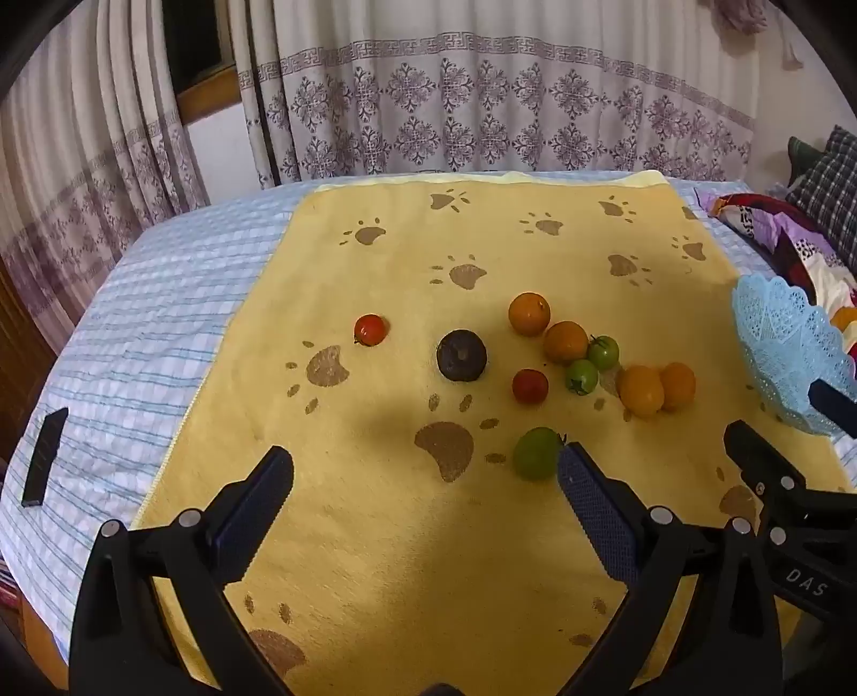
Operator: Relative to the camera, is the yellow paw-print cloth near (x=394, y=576) closer or farther than the dark round fruit near (x=462, y=356)? Answer in JSON.
Robot: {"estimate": "closer"}
Operator: Please say whether the dark round fruit near (x=462, y=356) is too wide for gripper fingers that open to 7 cm. Answer in JSON.
Robot: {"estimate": false}
Operator: If a person carried the red tomato near (x=370, y=330) to the yellow paw-print cloth near (x=394, y=576), would they be moving it farther from the camera or closer to the camera? Answer in JSON.
Robot: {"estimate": "closer"}
Operator: Which direction on screen, down or up, brings the yellow paw-print cloth near (x=394, y=576) to the dark round fruit near (x=462, y=356)? Answer in JSON.
Robot: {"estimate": "up"}
